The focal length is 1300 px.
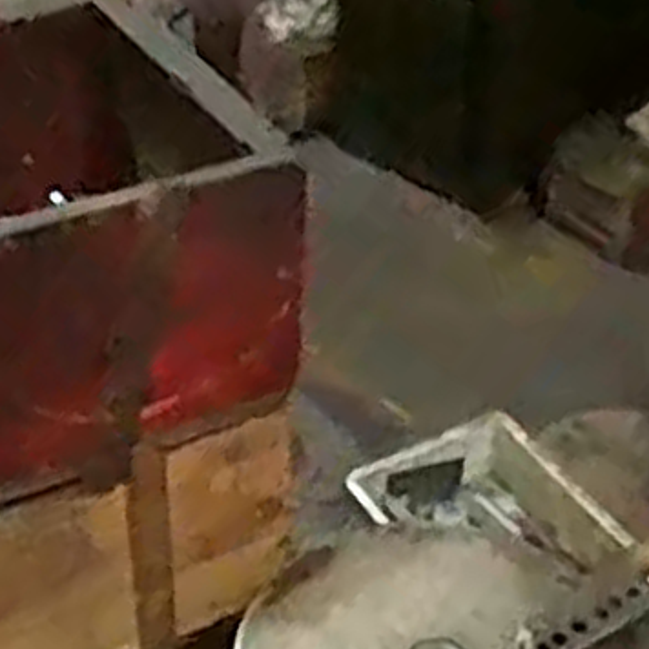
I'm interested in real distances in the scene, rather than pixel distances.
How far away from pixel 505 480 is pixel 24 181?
37.9 centimetres

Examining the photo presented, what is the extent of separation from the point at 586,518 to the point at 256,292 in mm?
304

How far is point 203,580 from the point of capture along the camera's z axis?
29.89 inches

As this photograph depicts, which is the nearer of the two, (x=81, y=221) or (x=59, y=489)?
(x=81, y=221)

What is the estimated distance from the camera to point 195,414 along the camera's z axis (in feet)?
2.265

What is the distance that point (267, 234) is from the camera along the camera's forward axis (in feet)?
2.201

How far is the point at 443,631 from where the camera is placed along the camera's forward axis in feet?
2.049

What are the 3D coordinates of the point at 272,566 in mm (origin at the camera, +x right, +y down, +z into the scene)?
(-31, 146, 778)

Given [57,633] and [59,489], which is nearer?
[59,489]

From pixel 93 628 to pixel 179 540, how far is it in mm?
79

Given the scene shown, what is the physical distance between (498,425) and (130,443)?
317 millimetres

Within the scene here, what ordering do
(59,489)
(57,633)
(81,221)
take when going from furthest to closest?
(57,633) → (59,489) → (81,221)

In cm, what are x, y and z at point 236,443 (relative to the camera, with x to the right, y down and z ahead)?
(-4.9, 6.7, 72.2)

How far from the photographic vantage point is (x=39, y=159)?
0.827 m

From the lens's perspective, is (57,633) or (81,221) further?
(57,633)

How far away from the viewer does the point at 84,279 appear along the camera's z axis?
0.614 metres

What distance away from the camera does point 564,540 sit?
86.9 cm

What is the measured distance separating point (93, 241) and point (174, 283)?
49 millimetres

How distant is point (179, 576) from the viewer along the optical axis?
2.466ft

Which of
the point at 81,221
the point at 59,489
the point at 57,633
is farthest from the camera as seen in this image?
the point at 57,633

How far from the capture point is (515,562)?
676 millimetres

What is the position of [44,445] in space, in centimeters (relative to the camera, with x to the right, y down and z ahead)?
(-14.2, 6.1, 64.6)

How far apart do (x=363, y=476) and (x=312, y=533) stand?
6.2 centimetres
